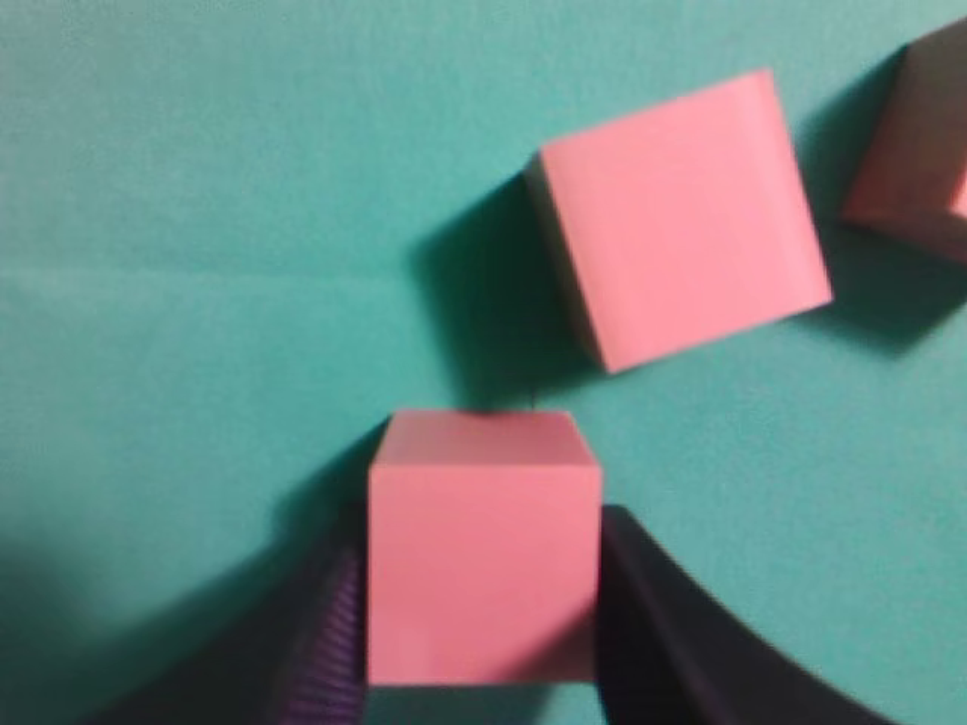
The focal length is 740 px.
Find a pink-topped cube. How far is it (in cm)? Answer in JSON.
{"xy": [485, 502], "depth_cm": 9.8}
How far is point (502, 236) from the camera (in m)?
0.124
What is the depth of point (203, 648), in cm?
7.7
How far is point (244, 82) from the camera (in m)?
0.121
